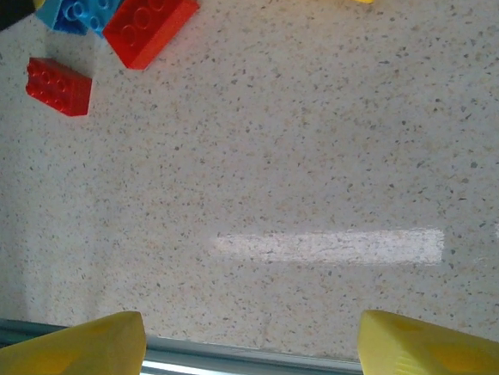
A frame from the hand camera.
Are my finger tips less than 60 centimeters off from the small red lego at (53, 84)?
yes
Do you know how far the fingertips are from the larger red lego at (149, 18)?
Something like 20.8 centimeters.
Is the blue brick at (56, 13) at a distance of less than 10 centimeters from the tips of the gripper fingers?
no
